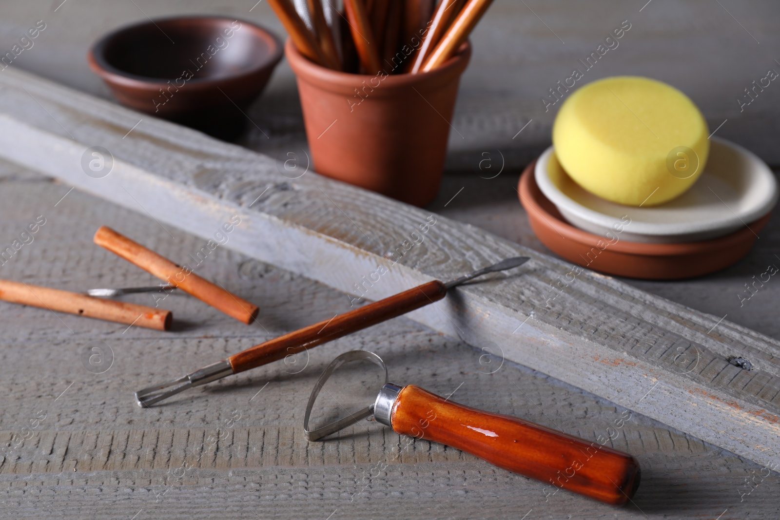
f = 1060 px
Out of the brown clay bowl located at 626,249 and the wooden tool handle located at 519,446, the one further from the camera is the brown clay bowl.
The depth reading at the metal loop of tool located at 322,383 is 0.44 m.
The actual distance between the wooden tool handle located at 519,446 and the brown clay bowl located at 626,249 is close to 0.13 m.
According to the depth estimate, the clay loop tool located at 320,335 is 0.44 m from the camera.
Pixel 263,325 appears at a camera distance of 0.48 m.
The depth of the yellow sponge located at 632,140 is 0.49 m.
